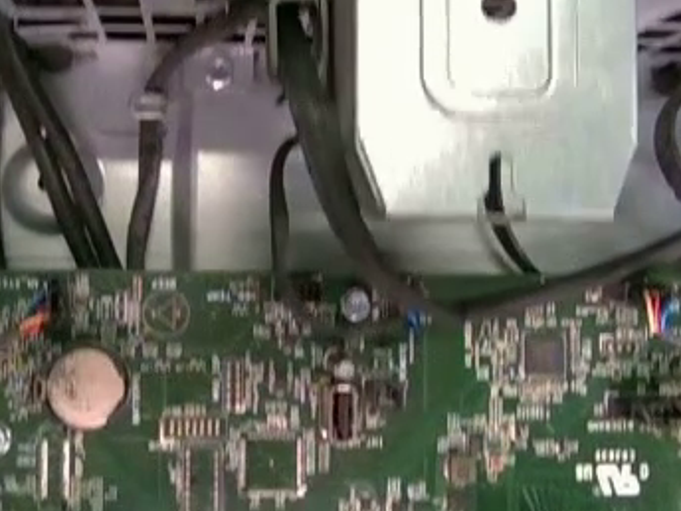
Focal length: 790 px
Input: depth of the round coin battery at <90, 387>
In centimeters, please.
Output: about 19.4 cm
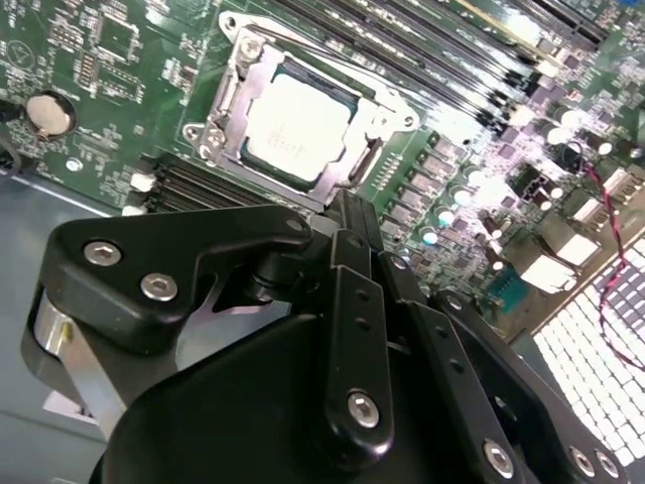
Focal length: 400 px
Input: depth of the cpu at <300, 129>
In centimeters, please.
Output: about 19.4 cm
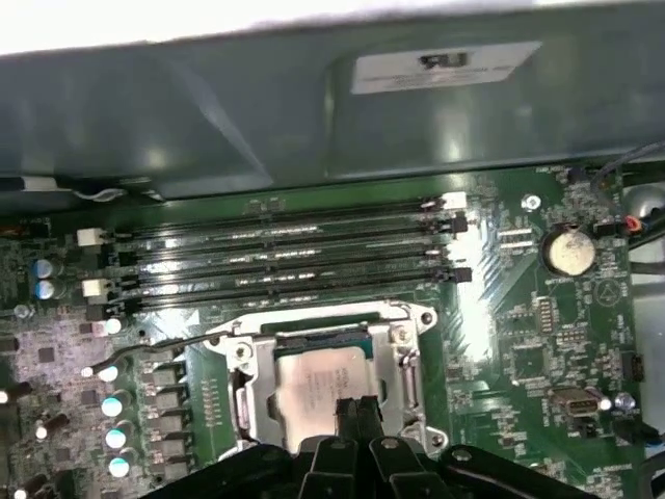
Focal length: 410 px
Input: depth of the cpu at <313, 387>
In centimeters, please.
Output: about 17.6 cm
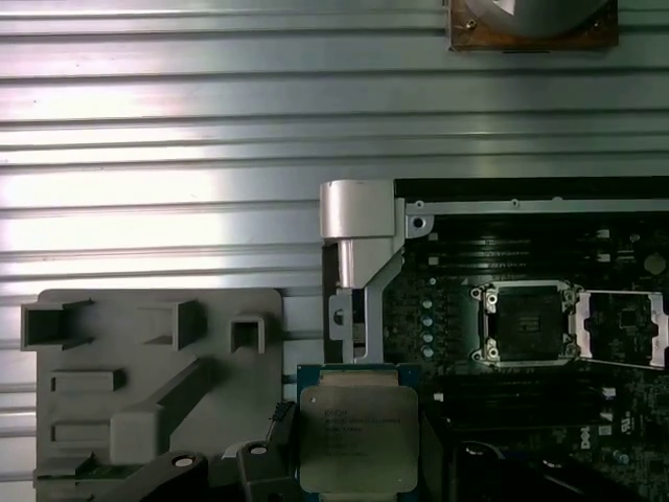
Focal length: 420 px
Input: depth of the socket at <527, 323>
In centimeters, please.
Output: about 36.3 cm
